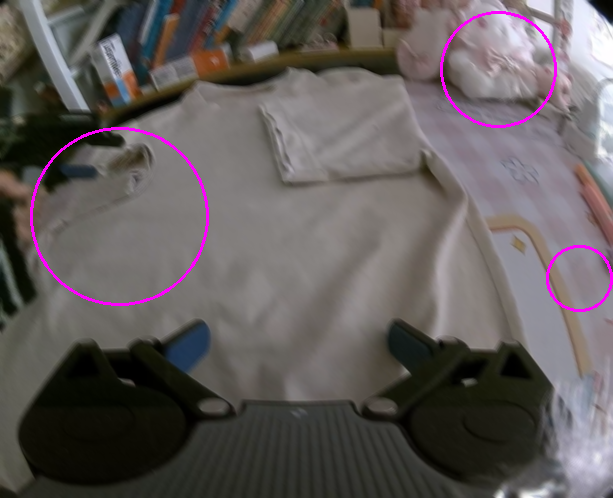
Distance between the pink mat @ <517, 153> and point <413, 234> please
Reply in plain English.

Best guess: 18.7 cm.

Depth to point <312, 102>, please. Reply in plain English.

It's about 31.9 cm away.

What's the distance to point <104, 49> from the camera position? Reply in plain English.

I'd say 31.5 cm.

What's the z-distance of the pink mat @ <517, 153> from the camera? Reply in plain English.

Around 22.4 cm.

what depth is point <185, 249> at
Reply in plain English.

The depth is 21.1 cm.

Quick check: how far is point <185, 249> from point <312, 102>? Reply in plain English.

Roughly 23.9 cm.

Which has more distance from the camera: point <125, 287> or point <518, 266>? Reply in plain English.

The more distant is point <125, 287>.

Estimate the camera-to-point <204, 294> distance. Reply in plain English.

Somewhere near 18.3 cm.

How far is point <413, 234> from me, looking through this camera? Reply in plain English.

Approximately 18.5 cm.

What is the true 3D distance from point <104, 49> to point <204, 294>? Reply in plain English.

Roughly 49.3 cm.

